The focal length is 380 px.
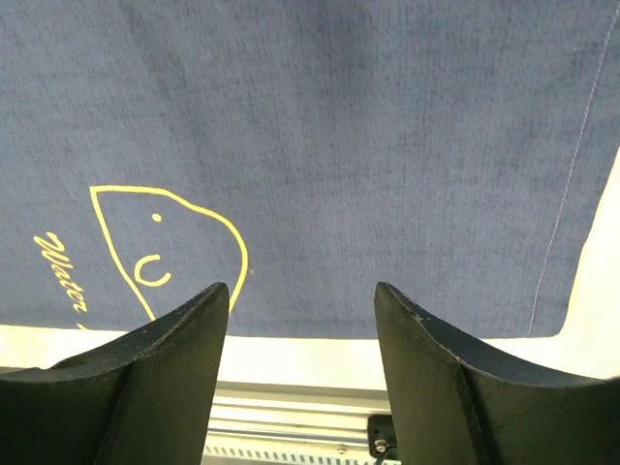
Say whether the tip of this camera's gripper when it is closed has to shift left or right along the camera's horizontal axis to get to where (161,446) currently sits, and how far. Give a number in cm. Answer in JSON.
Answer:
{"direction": "left", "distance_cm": 2.8}

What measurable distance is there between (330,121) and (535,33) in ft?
0.343

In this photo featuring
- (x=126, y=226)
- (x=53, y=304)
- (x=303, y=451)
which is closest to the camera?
(x=126, y=226)

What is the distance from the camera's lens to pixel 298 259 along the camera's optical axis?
0.900 ft

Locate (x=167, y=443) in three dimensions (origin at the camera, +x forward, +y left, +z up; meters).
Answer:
(0.084, 0.032, -0.046)

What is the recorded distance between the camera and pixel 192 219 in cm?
26.8

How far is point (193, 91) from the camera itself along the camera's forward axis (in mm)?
215

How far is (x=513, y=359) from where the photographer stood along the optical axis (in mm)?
79

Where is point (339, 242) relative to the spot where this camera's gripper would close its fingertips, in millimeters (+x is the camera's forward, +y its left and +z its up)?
(112, -24, 15)

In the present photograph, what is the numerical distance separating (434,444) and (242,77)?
0.192 meters

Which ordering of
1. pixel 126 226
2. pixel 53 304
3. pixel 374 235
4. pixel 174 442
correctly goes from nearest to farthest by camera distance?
pixel 174 442, pixel 374 235, pixel 126 226, pixel 53 304

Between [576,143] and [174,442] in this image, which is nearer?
[174,442]

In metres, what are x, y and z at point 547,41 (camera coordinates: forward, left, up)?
(0.175, -0.111, 0.091)

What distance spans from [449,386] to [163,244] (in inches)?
10.06

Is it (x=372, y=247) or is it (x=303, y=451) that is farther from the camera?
(x=303, y=451)

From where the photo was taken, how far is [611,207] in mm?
216

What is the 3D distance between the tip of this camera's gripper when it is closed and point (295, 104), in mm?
111

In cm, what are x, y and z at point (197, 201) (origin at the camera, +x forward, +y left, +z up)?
(25.7, 7.6, 2.4)

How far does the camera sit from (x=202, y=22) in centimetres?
19.3

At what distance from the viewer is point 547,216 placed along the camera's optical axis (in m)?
0.225

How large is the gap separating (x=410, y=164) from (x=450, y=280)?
95 mm

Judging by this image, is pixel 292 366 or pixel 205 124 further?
pixel 292 366

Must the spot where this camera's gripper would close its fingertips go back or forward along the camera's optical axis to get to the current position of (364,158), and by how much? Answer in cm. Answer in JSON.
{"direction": "forward", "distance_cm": 7.3}

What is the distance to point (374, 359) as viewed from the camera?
1.082 ft

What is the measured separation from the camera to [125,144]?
0.792ft

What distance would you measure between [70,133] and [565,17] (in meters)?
0.281

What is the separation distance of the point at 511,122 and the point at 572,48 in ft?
0.129
